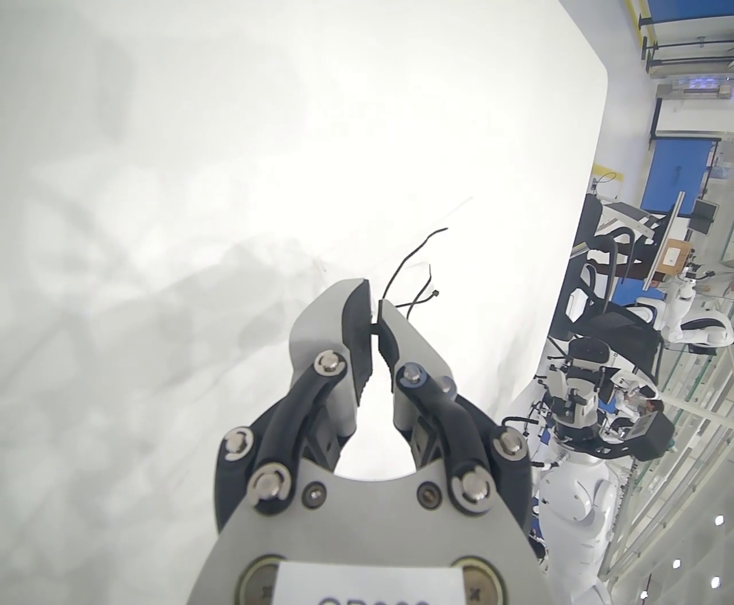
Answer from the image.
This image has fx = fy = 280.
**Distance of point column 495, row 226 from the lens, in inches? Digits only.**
11.0

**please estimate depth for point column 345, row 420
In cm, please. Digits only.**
9.3

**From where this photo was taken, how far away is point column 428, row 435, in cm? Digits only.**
7.9

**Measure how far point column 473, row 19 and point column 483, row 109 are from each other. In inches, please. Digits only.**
2.3

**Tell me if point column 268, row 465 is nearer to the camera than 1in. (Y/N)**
N

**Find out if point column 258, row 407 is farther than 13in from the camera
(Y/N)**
N

